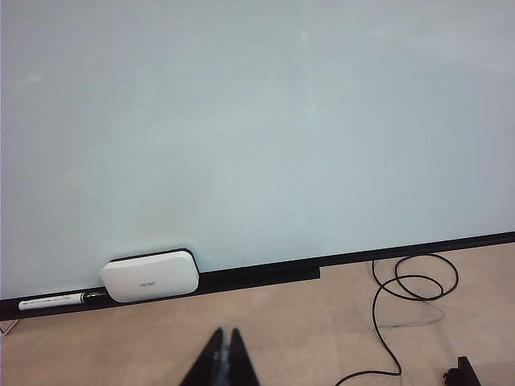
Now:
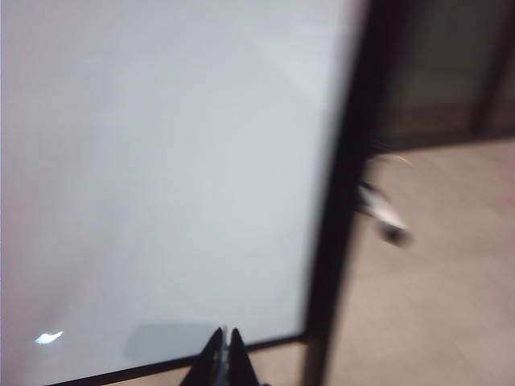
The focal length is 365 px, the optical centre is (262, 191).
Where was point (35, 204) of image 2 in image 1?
[345, 99]
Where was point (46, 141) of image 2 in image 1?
[360, 50]
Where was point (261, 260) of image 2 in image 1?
[501, 145]
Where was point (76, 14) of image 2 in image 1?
out of view
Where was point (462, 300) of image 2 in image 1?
out of view
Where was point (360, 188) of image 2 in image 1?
out of view
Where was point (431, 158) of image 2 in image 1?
out of view
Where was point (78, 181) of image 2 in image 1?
[374, 79]
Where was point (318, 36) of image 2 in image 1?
out of view
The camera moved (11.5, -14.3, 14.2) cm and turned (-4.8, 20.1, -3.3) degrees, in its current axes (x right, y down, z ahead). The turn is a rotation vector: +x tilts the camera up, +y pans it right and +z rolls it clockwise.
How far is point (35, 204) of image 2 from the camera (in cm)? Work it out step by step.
Same point in image 1: (345, 99)
Lens distortion: small
With the camera's turn undone = (345, 99) rotated by (4.8, -20.1, 3.3) degrees = (222, 69)
Disparity in x = 222 - 35 = 187 px
Pixels from centre = 222 - 262 = -40 px
Depth = (focal length * move right - pixels from centre * move ahead) / disparity = (365 * 11.5 - (-40) * 14.2) / 187 = (4197.5 - (-568)) / 187 = 4765.5 / 187 = 25.5 cm
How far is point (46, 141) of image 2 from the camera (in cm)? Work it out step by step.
Same point in image 1: (360, 50)
Lens distortion: small
With the camera's turn undone = (360, 50) rotated by (4.8, -20.1, 3.3) degrees = (240, 21)
Disparity in x = 240 - 46 = 194 px
Pixels from centre = 240 - 262 = -22 px
Depth = (focal length * move right - pixels from centre * move ahead) / disparity = (365 * 11.5 - (-22) * 14.2) / 194 = (4197.5 - (-312.4)) / 194 = 4509.9 / 194 = 23.2 cm
